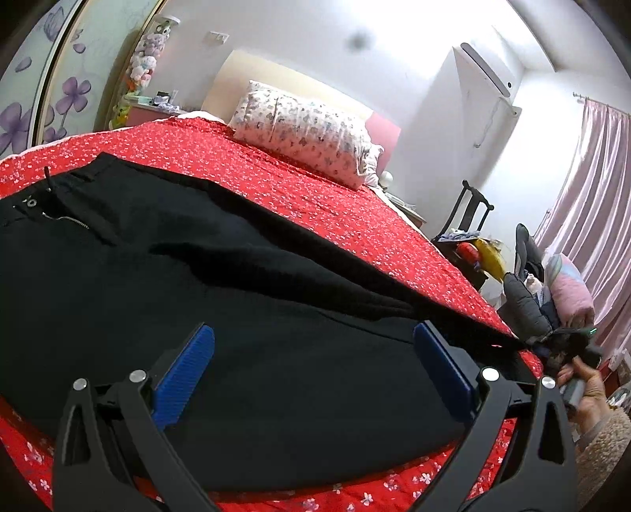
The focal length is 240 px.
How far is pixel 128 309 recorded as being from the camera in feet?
0.423

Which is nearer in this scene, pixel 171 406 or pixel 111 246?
pixel 171 406

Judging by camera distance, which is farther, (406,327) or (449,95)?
(449,95)

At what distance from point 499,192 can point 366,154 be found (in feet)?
6.209

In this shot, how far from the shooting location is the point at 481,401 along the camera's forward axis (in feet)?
0.175

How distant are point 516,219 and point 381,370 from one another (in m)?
2.475

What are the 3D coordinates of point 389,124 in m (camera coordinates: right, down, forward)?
(0.616, -1.076, 1.691)

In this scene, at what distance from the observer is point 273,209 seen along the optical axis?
487mm

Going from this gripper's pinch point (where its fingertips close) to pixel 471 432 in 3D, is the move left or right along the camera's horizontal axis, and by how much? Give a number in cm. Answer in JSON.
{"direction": "right", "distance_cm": 4.0}

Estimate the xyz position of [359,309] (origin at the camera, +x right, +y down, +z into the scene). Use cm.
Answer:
(5.4, 6.3, 28.4)

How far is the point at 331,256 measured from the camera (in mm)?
304

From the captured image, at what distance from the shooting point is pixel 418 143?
6.115 feet

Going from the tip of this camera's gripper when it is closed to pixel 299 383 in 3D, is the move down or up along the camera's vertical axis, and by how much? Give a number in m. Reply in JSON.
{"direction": "down", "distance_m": 0.054}

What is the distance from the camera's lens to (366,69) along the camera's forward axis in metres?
1.472

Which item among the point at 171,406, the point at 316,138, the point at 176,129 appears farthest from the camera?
the point at 316,138

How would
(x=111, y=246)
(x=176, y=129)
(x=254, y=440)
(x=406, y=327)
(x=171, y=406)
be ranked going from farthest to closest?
(x=176, y=129) > (x=406, y=327) > (x=111, y=246) > (x=254, y=440) > (x=171, y=406)

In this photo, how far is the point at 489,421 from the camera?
0.040 m

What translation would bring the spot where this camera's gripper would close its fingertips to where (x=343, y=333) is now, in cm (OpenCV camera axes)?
(3.1, 4.5, 11.0)

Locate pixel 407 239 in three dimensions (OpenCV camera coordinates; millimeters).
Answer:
(339, -64, 831)

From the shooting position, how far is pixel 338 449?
0.375 feet

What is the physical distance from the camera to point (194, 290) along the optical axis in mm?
186

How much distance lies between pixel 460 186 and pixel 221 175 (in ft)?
8.089

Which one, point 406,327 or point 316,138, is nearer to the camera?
point 406,327

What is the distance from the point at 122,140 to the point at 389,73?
1.982 metres

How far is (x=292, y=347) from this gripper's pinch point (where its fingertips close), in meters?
0.070

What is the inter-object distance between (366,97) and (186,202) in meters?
1.867

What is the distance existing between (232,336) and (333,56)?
202.6 cm
